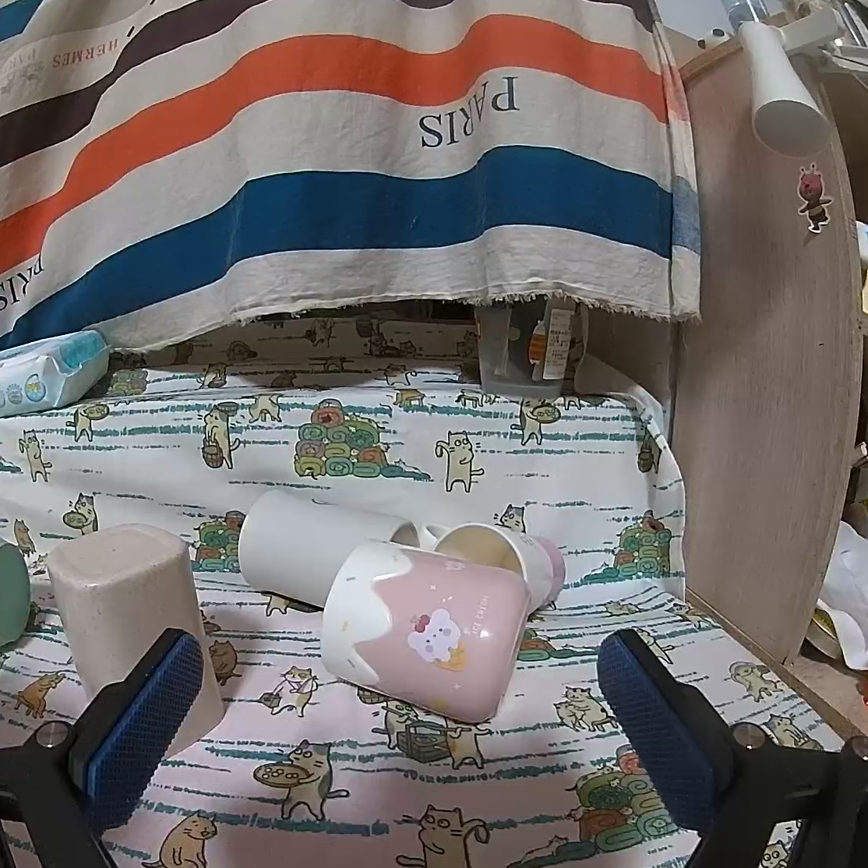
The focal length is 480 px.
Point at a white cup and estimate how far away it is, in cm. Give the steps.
Pixel: (282, 518)
Edges: (313, 605), (336, 506)
Size in the image = sqrt((336 - 313)**2 + (605 - 506)**2) = 102 px
Real size ~ 7.1 cm
Depth = focal length * real size / size in the image = 480 * 7.1 / 102 = 33.4 cm
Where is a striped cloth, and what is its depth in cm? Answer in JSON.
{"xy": [148, 156], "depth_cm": 31.4}
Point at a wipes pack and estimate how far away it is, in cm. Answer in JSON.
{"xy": [48, 374], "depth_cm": 33.8}
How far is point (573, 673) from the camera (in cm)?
27.7
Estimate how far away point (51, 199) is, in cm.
34.9
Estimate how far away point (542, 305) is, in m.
0.348
